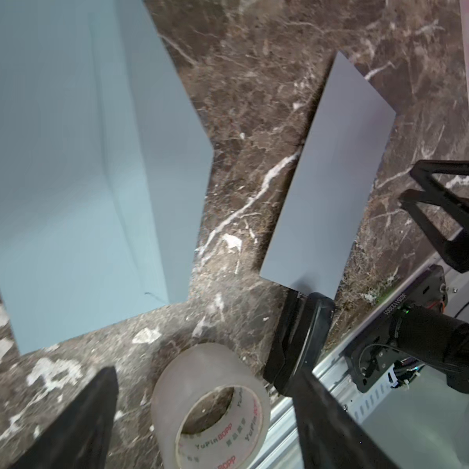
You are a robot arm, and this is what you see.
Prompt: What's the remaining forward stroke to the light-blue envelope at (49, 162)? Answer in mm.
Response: 118 millimetres along the approach axis.

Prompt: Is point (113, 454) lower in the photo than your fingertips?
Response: Yes.

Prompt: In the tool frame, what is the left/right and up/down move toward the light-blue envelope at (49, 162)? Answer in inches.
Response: Shift 4.1 inches to the left and 1.9 inches up.

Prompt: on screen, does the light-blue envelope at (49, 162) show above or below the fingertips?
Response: In the photo, the light-blue envelope at (49, 162) is above the fingertips.

